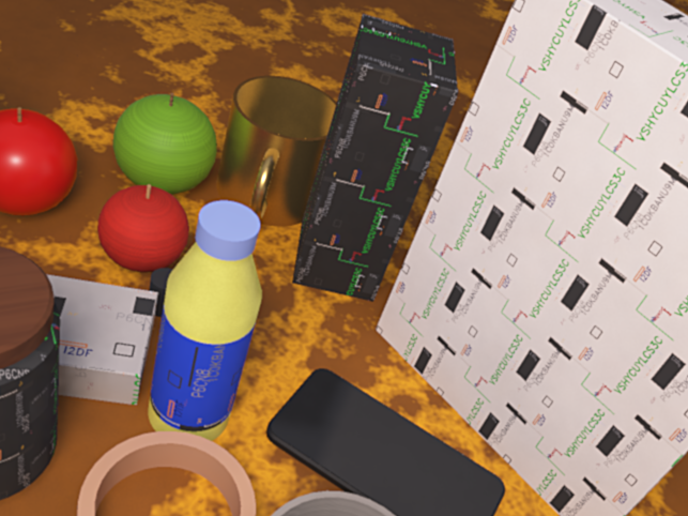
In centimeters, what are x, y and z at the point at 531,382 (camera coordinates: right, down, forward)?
(11.7, 7.8, 49.0)

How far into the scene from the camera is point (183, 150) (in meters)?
0.593

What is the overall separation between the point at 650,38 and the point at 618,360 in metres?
0.173

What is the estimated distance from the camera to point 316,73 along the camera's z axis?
0.843m

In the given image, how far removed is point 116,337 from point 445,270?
0.211m

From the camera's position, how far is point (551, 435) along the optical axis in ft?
1.610

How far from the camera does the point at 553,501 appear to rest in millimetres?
507

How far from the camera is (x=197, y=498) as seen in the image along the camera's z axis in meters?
0.453

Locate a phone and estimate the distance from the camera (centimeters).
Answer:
(388,464), 49.3 centimeters

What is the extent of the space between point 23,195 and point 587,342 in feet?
1.247

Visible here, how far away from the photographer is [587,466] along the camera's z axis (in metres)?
0.477

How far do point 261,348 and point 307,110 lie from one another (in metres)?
0.221

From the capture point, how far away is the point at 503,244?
1.552 feet

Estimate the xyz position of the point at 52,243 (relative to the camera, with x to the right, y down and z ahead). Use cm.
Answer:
(-20.7, -1.0, 56.8)

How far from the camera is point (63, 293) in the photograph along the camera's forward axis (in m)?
0.498

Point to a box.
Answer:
(601, 242)
